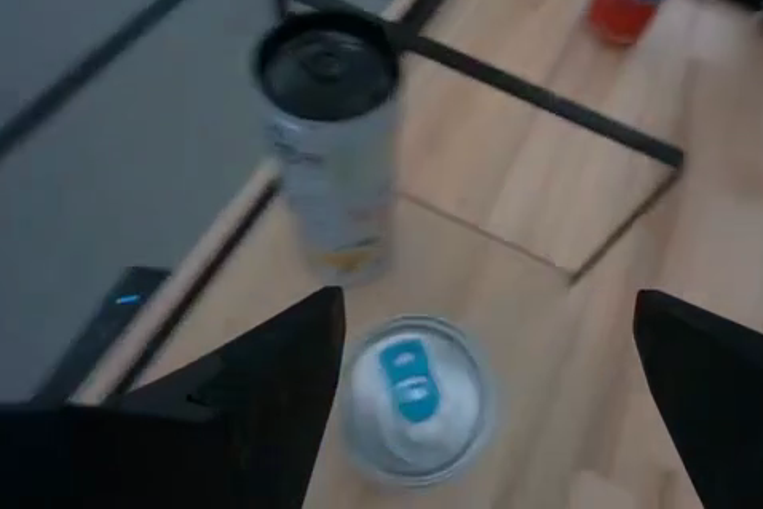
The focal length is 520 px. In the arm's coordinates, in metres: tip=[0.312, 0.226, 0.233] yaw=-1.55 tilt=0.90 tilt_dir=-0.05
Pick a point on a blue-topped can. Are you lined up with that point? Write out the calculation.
Blue-topped can: pixel (407, 398)
Where the gripper would land, going straight down: (471, 391)
Offset right in the picture ≈ -0.020 m
Offset up in the picture ≈ -0.004 m
Picture right, in the arm's axes = (cos(yaw), sin(yaw)) = (cos(-1.55), sin(-1.55)) = (0.021, -1.000)
Picture up, in the arm's axes = (-sin(yaw), cos(yaw)) = (1.000, 0.021)
Move = offset right × picture right + offset up × picture up = -0.020 × (0.021, -1.000) + (-0.004) × (1.000, 0.021) = (-0.004, 0.020) m
New position = tip + move = (0.312, 0.226) + (-0.004, 0.020) = (0.308, 0.246) m
Distance to move = √((-0.004)² + 0.020²) = 0.02040 m
Lined up (within 0.02 m)? 0.02040 ≥ 0.02, so no
